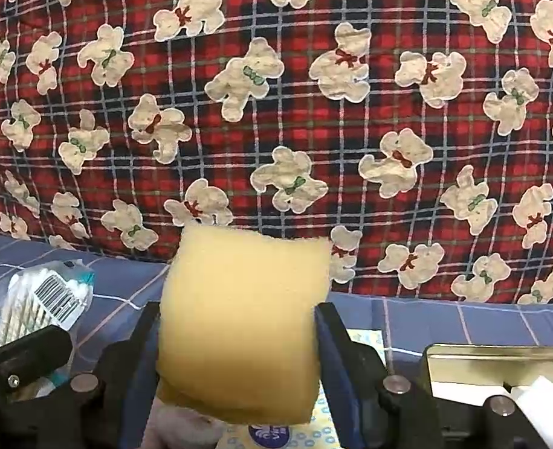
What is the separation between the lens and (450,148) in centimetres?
34.2

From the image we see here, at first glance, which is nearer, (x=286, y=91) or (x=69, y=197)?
(x=286, y=91)

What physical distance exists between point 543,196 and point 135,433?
44.8cm

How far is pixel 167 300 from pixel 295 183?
0.272 metres

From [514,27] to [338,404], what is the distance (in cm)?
39.2

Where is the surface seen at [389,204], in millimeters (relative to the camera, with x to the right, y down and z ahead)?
(118, -20, 374)

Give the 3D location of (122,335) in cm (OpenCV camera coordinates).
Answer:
(-13.9, 10.4, 31.0)

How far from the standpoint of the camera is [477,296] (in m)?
0.404

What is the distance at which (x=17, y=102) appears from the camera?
0.373 meters

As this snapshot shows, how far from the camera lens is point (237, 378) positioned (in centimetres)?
10.7

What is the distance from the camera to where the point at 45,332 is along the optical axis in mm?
126

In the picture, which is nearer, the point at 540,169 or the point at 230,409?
the point at 230,409

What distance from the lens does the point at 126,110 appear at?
0.360m

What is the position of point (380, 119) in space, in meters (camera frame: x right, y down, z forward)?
(0.102, -0.100, 0.339)

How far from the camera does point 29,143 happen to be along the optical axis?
39.1cm

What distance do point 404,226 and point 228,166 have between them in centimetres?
19.7

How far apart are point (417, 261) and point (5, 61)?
1.880 feet

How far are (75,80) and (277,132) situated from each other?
0.773 feet

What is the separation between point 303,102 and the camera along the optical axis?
340 mm

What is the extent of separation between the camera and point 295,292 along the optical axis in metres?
0.120

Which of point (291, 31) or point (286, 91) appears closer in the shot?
point (291, 31)

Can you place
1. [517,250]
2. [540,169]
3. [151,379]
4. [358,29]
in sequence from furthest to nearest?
[517,250]
[540,169]
[358,29]
[151,379]

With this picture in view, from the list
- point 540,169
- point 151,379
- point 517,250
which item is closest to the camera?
point 151,379
